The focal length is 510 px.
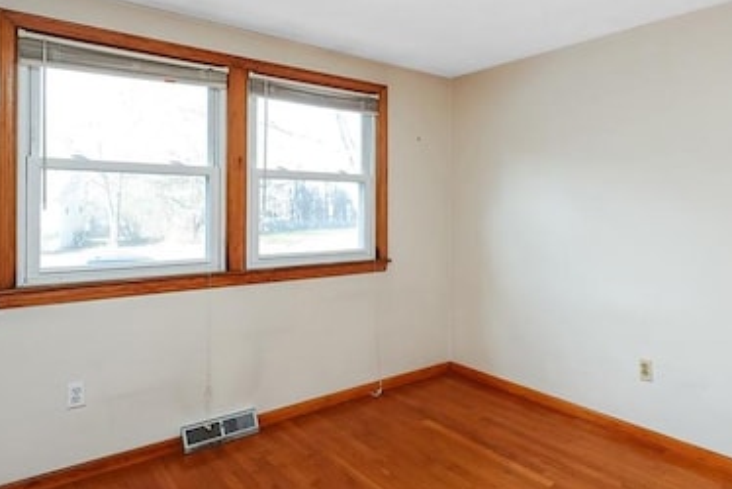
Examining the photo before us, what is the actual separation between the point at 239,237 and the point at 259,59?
1.08 m

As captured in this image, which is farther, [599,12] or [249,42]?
[249,42]

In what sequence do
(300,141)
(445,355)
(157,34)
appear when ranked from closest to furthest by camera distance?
(157,34)
(300,141)
(445,355)

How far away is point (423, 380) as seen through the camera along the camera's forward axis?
399 centimetres

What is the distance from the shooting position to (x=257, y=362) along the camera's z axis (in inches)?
129

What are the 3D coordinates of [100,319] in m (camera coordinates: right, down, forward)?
(-1.27, 0.35, 2.83)

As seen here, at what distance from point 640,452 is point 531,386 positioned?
881mm

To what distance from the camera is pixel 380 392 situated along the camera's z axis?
3758 mm

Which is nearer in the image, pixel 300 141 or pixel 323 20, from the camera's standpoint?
pixel 323 20

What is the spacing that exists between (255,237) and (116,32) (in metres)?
1.31

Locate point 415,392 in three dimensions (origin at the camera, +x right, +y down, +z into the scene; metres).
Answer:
(0.39, 1.04, 3.76)

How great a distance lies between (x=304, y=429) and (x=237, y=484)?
0.62 meters

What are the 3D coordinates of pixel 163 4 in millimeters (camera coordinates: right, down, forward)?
(-1029, -1262, 2755)

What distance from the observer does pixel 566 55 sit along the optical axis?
3075mm

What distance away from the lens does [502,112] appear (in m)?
3.57

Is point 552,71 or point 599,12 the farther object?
point 552,71

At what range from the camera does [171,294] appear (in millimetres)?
3003

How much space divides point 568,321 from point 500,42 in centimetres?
185

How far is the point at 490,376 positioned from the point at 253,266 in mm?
1881

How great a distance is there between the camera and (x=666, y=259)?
263 centimetres

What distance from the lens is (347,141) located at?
143 inches

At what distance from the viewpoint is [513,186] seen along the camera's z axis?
139 inches

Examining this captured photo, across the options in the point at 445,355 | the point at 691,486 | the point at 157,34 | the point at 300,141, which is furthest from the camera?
the point at 445,355
